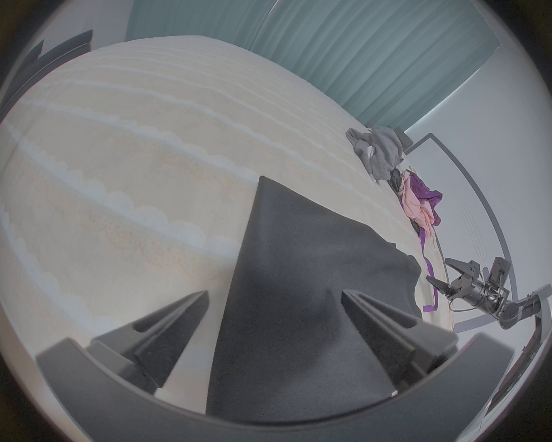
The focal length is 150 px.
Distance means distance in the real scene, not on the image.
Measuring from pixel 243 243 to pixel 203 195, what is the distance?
0.049 meters

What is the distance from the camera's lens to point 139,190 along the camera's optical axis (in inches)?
3.35

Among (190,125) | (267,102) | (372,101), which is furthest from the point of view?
(372,101)

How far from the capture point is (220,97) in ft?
0.597

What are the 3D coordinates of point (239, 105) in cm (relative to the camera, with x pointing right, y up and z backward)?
(-5.7, 18.2, -19.3)

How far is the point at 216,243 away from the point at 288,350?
0.089 metres

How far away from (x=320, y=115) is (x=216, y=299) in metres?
0.514

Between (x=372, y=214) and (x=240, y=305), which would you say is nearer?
(x=240, y=305)

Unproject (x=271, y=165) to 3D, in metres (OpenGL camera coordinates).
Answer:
(-0.005, 0.065, -0.165)

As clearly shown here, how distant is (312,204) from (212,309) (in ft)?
0.413

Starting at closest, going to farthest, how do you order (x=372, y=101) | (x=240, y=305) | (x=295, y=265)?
(x=240, y=305) → (x=295, y=265) → (x=372, y=101)

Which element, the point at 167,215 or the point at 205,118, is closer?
the point at 167,215

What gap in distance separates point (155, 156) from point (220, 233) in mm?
90

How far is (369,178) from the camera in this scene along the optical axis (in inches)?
13.29

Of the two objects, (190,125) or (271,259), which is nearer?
(271,259)

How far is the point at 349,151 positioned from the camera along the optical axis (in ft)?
1.148

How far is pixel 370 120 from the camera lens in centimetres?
118.6

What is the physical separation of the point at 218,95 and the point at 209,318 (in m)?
0.283

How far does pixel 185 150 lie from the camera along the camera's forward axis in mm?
118

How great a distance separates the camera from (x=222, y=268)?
0.312 feet

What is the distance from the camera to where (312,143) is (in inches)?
9.75

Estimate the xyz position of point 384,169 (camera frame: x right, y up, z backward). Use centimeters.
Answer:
(28.0, 13.5, -31.8)

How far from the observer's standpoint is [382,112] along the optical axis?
1.080 meters
